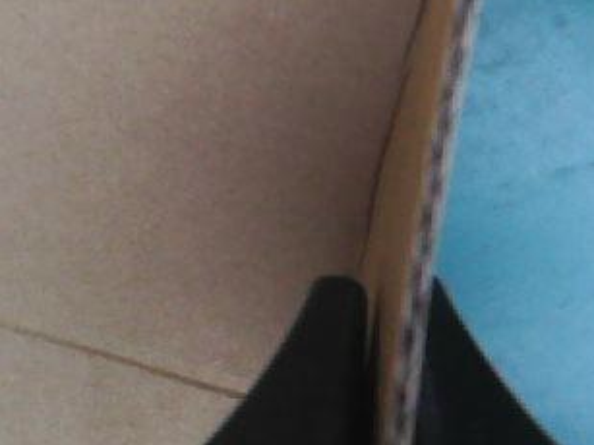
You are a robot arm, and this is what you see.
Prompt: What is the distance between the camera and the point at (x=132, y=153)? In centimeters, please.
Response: 20 cm.

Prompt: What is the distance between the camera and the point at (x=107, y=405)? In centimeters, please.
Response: 21 cm.

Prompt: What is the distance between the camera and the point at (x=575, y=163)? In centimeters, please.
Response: 19 cm.

